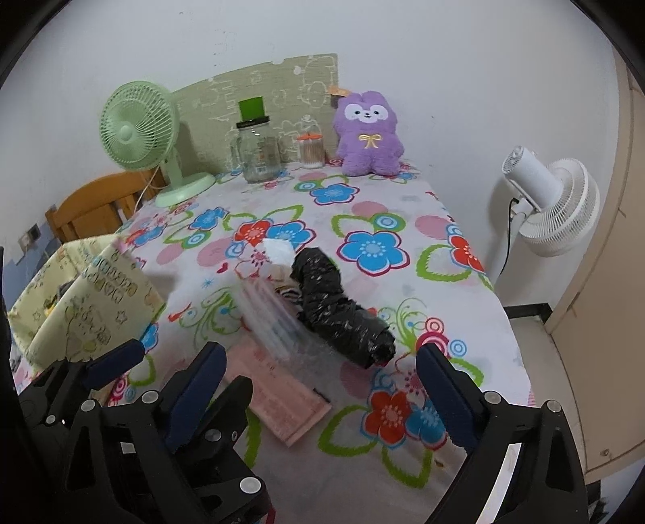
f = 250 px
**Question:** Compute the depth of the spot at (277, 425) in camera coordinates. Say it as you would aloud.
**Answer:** five inches

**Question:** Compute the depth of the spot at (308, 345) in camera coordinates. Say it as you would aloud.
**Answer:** seven inches

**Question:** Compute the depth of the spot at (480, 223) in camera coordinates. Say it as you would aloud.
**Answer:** twenty-six inches

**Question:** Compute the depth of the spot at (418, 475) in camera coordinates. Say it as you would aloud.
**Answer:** four inches

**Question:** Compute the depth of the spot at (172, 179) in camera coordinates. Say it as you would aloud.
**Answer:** twenty inches

